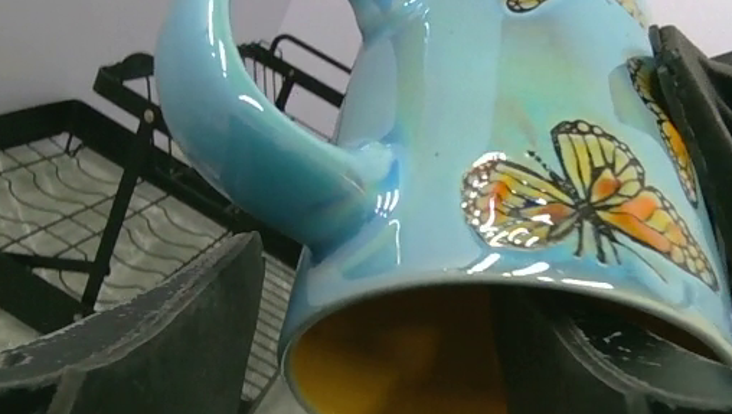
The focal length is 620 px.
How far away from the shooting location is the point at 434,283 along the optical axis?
90 mm

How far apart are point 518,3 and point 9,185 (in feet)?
2.294

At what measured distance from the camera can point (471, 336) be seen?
15.4 cm

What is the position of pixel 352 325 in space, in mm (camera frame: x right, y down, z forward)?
(-3, 27, 142)

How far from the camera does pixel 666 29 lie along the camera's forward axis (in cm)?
12.0

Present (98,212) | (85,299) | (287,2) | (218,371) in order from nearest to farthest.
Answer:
1. (218,371)
2. (85,299)
3. (98,212)
4. (287,2)

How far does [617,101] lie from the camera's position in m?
0.112

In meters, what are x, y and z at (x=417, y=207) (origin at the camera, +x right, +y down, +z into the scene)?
(0.008, 0.000, 0.098)

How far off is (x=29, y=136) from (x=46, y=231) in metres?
0.153

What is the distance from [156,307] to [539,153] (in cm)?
6.6

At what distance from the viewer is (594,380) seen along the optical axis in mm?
71

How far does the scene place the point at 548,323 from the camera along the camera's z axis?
9.3cm

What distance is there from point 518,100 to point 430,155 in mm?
20

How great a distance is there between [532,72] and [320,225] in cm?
4.9

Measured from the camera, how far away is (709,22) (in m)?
0.702

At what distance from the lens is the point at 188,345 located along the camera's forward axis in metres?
0.101

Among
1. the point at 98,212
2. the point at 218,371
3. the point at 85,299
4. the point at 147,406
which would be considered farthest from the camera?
the point at 98,212

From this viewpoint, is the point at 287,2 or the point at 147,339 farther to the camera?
the point at 287,2

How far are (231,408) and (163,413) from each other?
0.037 metres

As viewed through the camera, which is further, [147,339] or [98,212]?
[98,212]

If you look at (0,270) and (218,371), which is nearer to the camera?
(218,371)

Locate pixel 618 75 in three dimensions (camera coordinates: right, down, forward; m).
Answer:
(0.049, -0.025, 0.117)

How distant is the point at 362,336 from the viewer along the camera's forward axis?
144 mm
